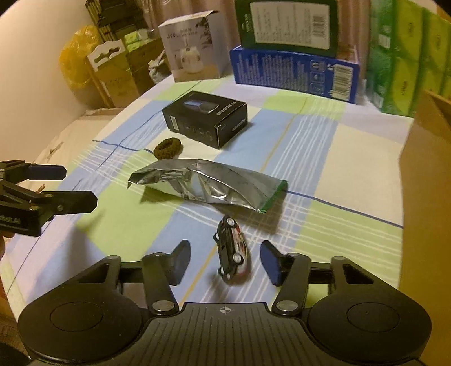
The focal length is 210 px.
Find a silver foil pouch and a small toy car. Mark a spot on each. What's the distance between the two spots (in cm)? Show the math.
Silver foil pouch: at (210, 182), depth ≈ 21.5 cm
Small toy car: at (232, 250), depth ≈ 18.5 cm
Difference across the image ≈ 6.7 cm
Depth difference = 21.5 - 18.5 = 3.0 cm
Straight-line distance = sqrt(difference across the image^2 + depth difference^2) = sqrt(6.7^2 + 3.0^2) = 7.3 cm
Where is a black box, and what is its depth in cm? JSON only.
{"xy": [210, 120], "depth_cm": 29.1}
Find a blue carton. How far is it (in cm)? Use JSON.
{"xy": [318, 75], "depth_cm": 33.9}
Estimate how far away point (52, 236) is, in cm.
26.3
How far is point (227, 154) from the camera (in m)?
0.304
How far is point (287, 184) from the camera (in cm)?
25.4
